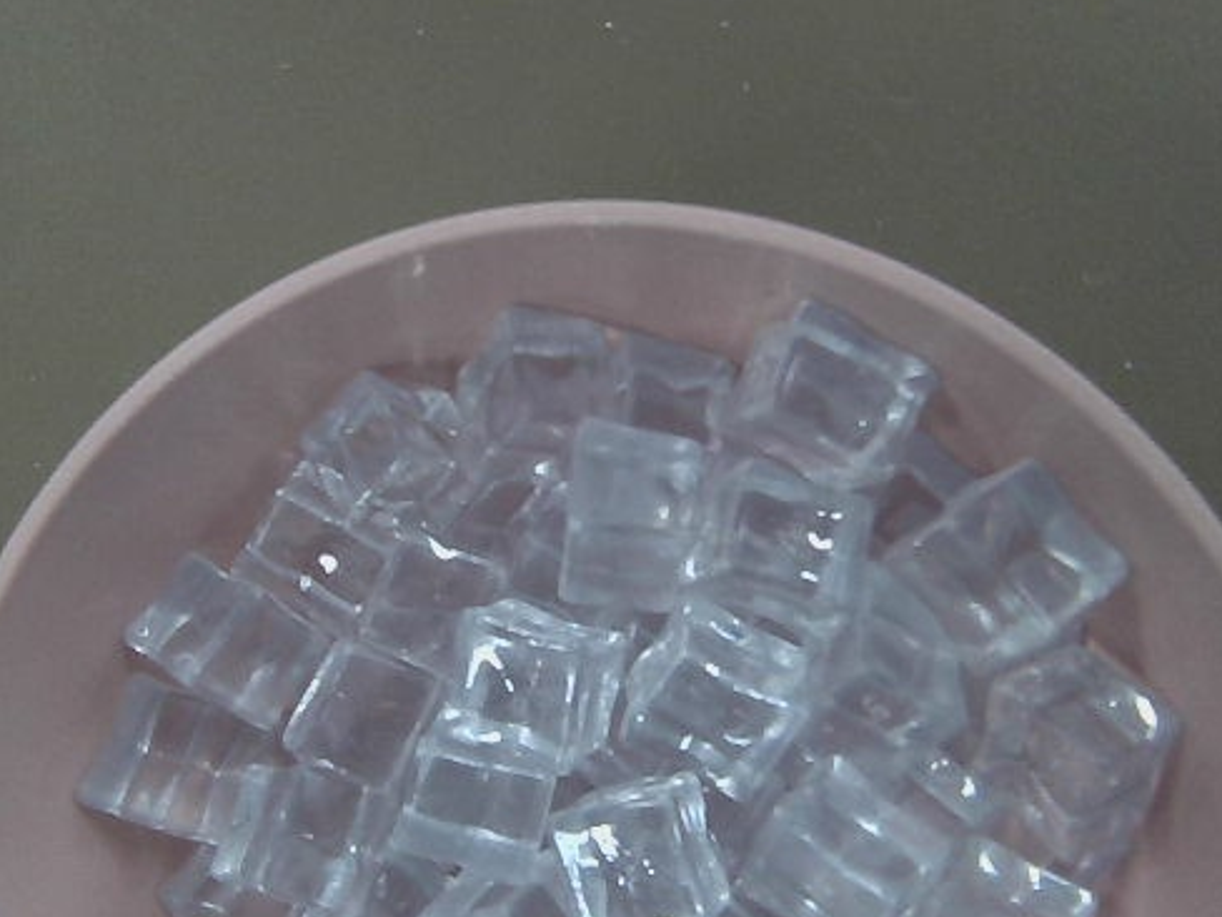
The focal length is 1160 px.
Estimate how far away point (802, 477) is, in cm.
18.2
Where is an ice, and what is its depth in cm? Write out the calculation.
Pixel: (634, 845)
Opposite edges: (568, 885), (713, 844)
Size in pixels = sqrt((713 - 568)**2 + (885 - 844)**2) = 151 px
Actual size ~ 2.6 cm
Depth = focal length * actual size / size in pixels = 1160 * 2.6 / 151 = 20.0 cm
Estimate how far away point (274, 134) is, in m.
0.267
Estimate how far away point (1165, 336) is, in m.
0.241
